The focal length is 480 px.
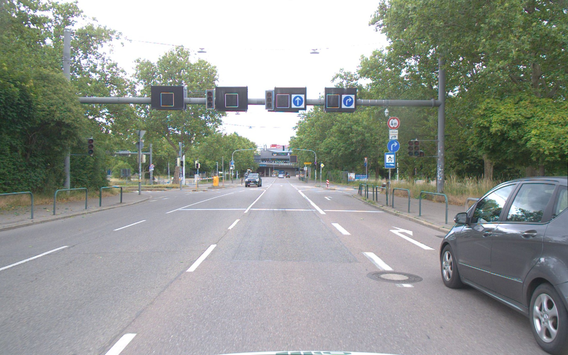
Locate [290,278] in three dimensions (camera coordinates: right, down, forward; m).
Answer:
(0.03, 1.47, 7.09)

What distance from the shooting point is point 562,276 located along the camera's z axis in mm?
4213

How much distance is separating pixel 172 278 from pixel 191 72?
5296 cm

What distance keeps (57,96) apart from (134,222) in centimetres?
1063

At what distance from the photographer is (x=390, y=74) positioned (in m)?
33.6

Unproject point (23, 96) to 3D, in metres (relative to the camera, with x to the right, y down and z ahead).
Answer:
(-10.14, -2.85, 18.29)

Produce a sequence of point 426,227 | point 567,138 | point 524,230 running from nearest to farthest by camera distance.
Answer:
point 524,230, point 426,227, point 567,138

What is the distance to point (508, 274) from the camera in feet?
17.1

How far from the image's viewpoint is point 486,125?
1882 cm

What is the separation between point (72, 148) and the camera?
78.3ft

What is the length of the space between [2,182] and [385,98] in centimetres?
2232

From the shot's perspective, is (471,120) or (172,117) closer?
(471,120)

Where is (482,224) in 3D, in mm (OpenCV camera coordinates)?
(2359, 575, 5810)

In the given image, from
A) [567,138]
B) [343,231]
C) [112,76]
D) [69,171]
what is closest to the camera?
[343,231]

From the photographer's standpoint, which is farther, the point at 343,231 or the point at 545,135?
the point at 545,135

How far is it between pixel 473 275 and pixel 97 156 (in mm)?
27666

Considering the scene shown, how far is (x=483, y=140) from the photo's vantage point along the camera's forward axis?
20.4 m

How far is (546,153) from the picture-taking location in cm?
1664

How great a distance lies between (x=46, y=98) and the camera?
21741mm

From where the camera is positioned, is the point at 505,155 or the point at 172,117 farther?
the point at 172,117

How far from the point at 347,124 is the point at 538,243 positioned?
7007 cm

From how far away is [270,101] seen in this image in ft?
87.3

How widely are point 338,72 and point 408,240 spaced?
93.6 feet
